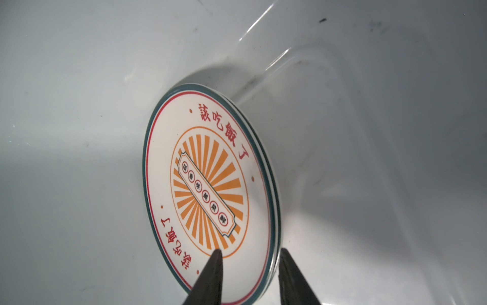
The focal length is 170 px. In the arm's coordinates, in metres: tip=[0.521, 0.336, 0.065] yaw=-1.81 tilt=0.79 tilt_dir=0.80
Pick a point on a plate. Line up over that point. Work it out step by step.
Plate: at (210, 186)
Where the gripper would land: (262, 243)
Offset right in the picture ≈ -0.051 m
Offset up in the picture ≈ 0.025 m
Picture right, in the arm's axes = (cos(yaw), sin(yaw)) = (cos(-1.81), sin(-1.81)) = (-0.237, -0.972)
Picture up, in the arm's axes = (-sin(yaw), cos(yaw)) = (0.972, -0.237)
Move = offset right × picture right + offset up × picture up = -0.051 × (-0.237, -0.972) + 0.025 × (0.972, -0.237) = (0.036, 0.044) m
Goal = tip + move = (0.521, 0.336) + (0.036, 0.044) = (0.557, 0.380) m
Length of the move = √(0.036² + 0.044²) = 0.057 m
Already lined up (within 0.02 m)? 0.057 ≥ 0.02, so no
